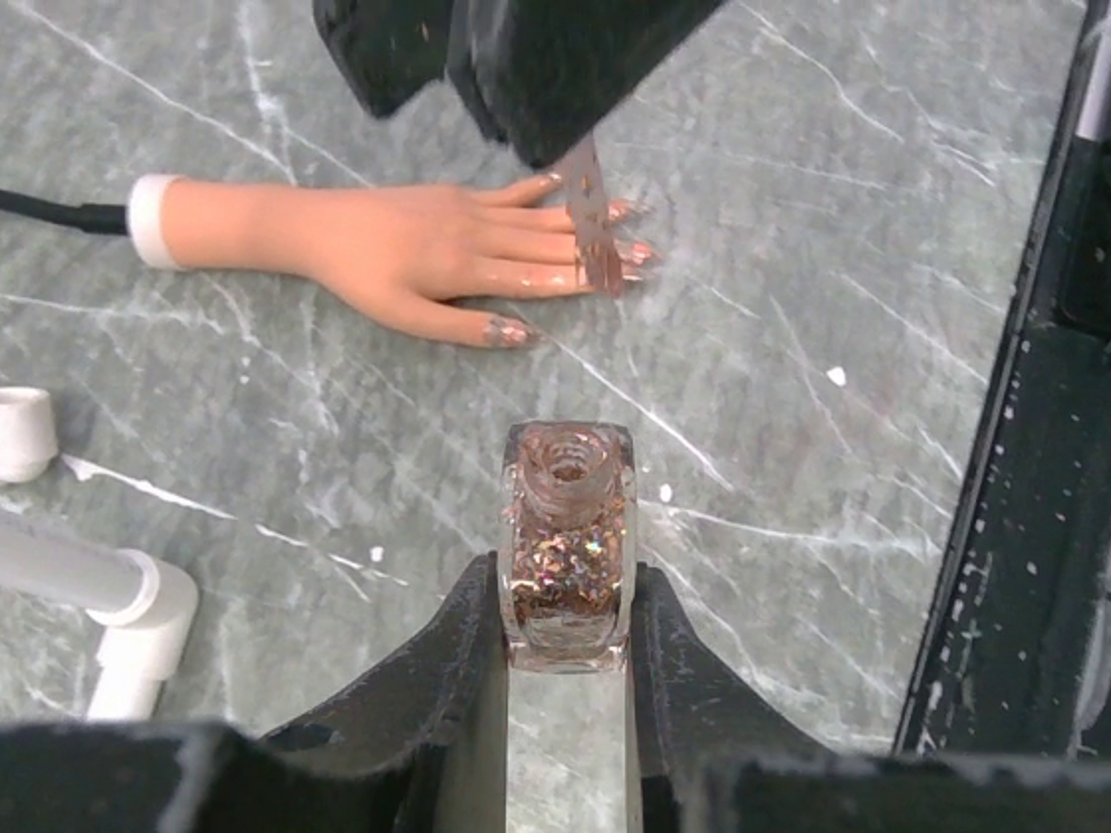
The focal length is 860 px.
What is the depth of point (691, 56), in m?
0.50
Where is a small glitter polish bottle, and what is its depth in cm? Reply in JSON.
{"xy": [568, 471], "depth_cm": 12.8}
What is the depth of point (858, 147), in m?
0.48
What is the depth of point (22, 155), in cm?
49.5
